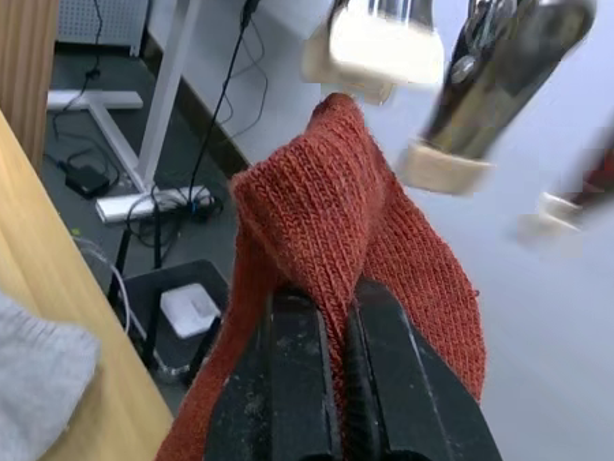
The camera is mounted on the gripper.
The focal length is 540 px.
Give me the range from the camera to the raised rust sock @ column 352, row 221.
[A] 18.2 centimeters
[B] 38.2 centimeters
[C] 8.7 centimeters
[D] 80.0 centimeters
C
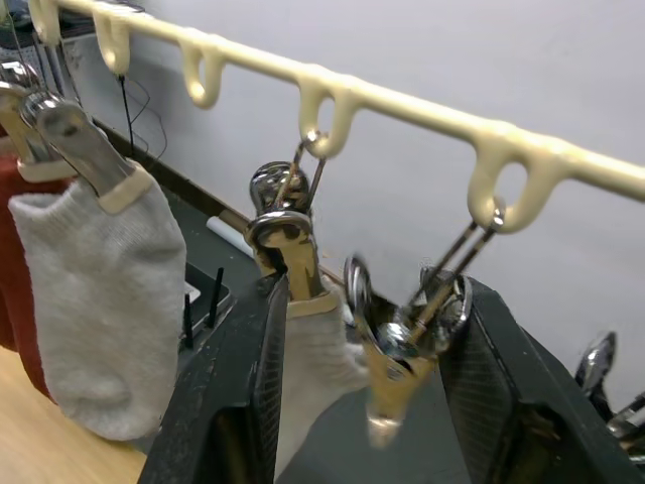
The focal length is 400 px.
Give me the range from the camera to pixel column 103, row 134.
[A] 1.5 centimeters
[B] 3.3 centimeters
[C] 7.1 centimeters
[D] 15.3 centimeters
D
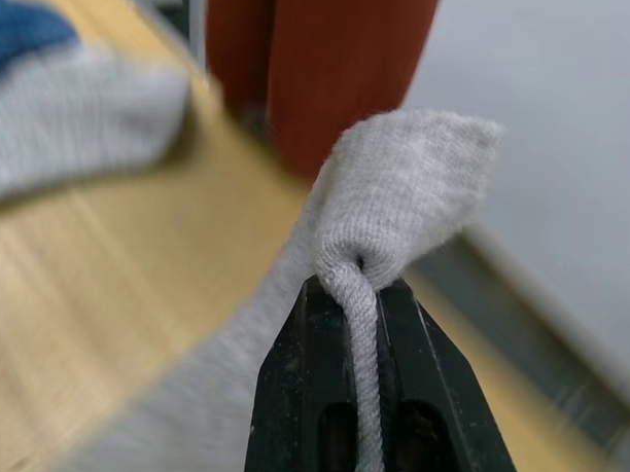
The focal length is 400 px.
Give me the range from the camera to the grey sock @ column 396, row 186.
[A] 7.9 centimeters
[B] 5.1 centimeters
A
